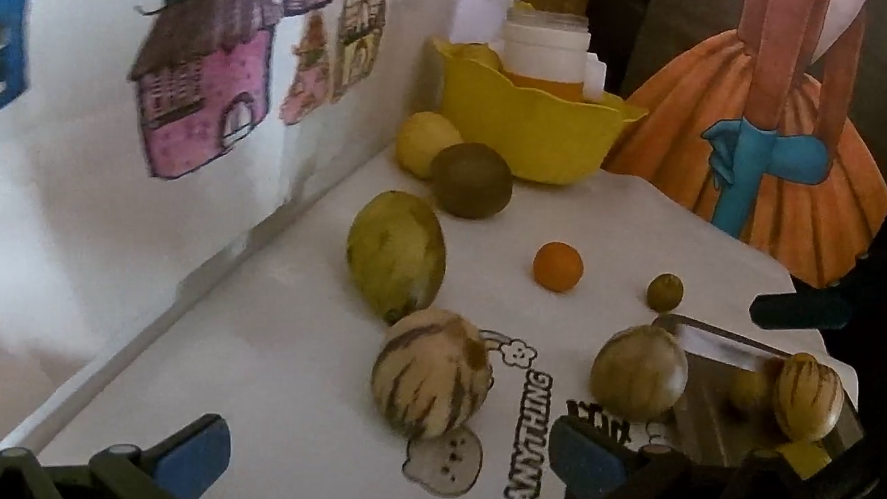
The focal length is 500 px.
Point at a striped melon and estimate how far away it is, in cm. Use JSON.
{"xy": [431, 373], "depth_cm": 18.1}
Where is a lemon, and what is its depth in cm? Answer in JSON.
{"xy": [424, 133], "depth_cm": 38.0}
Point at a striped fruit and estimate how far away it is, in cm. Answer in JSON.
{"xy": [809, 395], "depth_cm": 21.7}
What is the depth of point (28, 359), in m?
0.113
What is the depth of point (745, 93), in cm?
59.3
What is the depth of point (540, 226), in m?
0.382
